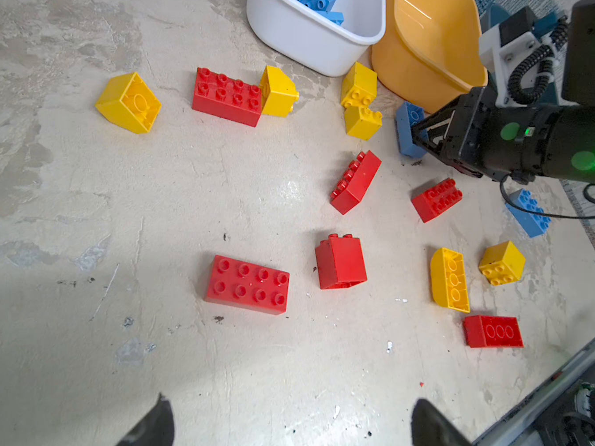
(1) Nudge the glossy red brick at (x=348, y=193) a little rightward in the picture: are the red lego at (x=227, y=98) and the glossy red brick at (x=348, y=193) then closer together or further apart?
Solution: further apart
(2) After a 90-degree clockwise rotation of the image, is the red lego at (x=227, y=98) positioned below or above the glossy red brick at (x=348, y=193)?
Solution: above
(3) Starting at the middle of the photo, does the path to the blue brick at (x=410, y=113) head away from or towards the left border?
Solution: away from
